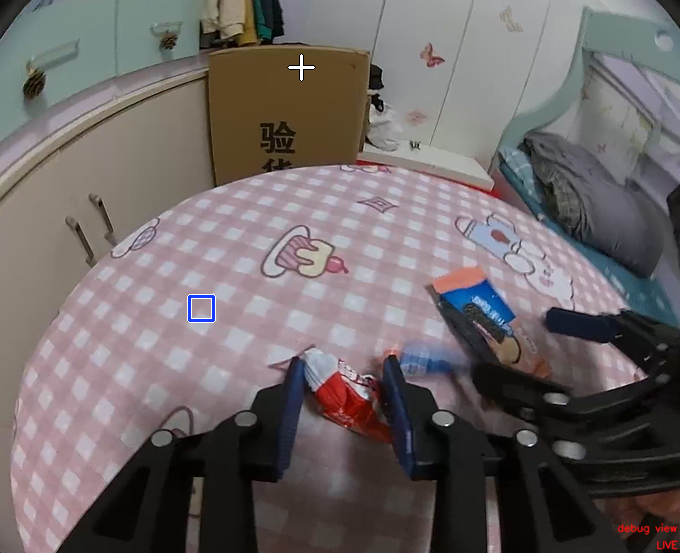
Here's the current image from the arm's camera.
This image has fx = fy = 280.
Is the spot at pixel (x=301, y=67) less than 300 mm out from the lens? no
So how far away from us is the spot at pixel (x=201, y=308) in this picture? 146 mm
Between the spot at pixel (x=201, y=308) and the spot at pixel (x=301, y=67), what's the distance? 700 mm
